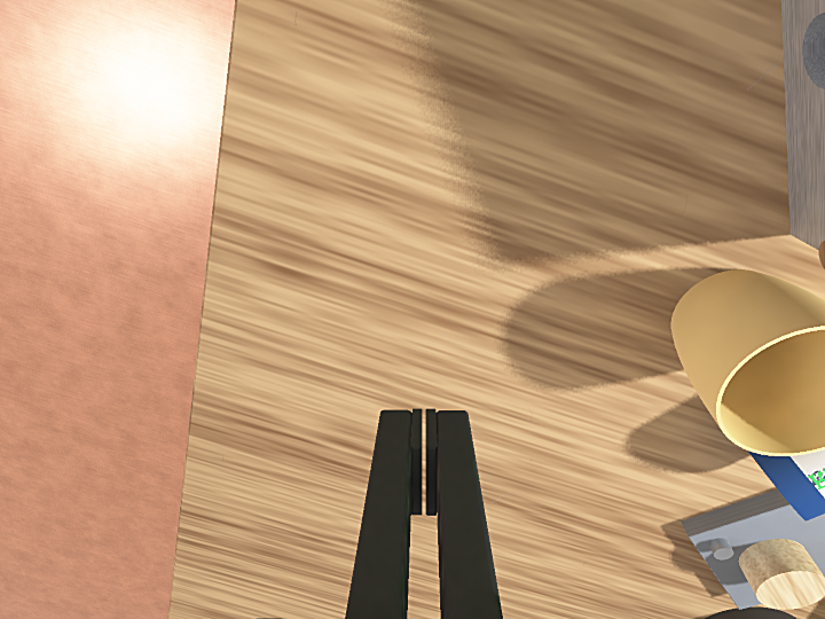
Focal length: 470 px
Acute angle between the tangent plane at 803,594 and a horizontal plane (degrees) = 0
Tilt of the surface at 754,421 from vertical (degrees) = 2
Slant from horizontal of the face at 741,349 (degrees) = 90
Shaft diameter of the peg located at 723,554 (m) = 0.013
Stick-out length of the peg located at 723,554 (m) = 0.008
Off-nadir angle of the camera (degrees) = 29
